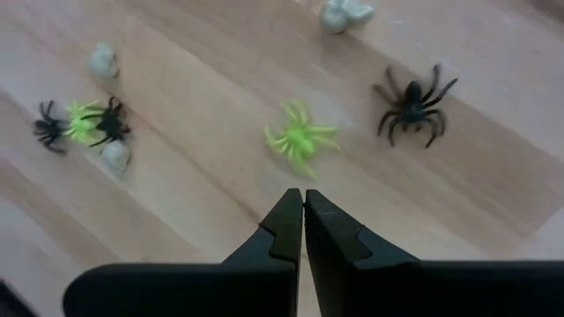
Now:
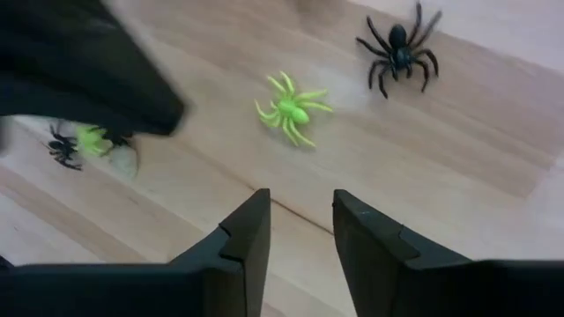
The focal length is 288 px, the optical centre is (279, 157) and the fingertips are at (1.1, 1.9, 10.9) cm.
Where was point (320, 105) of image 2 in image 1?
[329, 140]
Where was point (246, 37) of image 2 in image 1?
[267, 61]
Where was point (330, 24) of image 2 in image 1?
[352, 67]
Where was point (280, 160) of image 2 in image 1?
[279, 185]
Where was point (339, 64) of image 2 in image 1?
[353, 105]
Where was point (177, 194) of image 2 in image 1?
[166, 199]
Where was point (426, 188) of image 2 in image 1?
[412, 236]
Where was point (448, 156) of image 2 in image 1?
[440, 210]
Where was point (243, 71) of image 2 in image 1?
[259, 94]
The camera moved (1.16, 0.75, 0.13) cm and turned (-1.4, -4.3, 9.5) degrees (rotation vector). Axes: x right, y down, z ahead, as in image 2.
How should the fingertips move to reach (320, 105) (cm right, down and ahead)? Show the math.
In image 1: (329, 140)
Lens distortion: small
With the camera's turn undone = (329, 140) rotated by (1.4, 4.3, -9.5) degrees = (347, 123)
Parallax in x = 347 - 320 = 27 px
Pixels from centre = 347 - 279 = 68 px
Depth = (focal length * move right - pixels from centre * move ahead) / parallax = (288 * 1.16 - 68 * 0.13) / 27 = (334.08 - 8.84) / 27 = 325.24 / 27 = 12.0 cm
Right of the camera = (x - centre x) * depth / focal length = (320 - 279) * 12.0 / 288 = 1.7 cm
Down from the camera = (y - centre y) * depth / focal length = (105 - 157) * 12.0 / 288 = -2.2 cm
Offset = (right, down, depth) - fingertips = (1.7, -2.2, 12.0) - (1.1, 1.9, 10.9) = (0.6, -4.1, 1.1) cm
If I closed now, would that point be between the fingertips? no
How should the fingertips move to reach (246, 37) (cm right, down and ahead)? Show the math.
In image 1: (267, 61)
Lens distortion: small
With the camera's turn undone = (267, 61) rotated by (1.4, 4.3, -9.5) degrees = (272, 55)
Parallax in x = 272 - 246 = 26 px
Pixels from centre = 272 - 279 = -7 px
Depth = (focal length * move right - pixels from centre * move ahead) / parallax = (288 * 1.16 - (-7) * 0.13) / 26 = (334.08 - (-0.91)) / 26 = 334.99 / 26 = 12.9 cm
Right of the camera = (x - centre x) * depth / focal length = (246 - 279) * 12.9 / 288 = -1.5 cm
Down from the camera = (y - centre y) * depth / focal length = (37 - 157) * 12.9 / 288 = -5.4 cm
Offset = (right, down, depth) - fingertips = (-1.5, -5.4, 12.9) - (1.1, 1.9, 10.9) = (-2.6, -7.3, 2.0) cm
If I closed now, would that point be between the fingertips? no
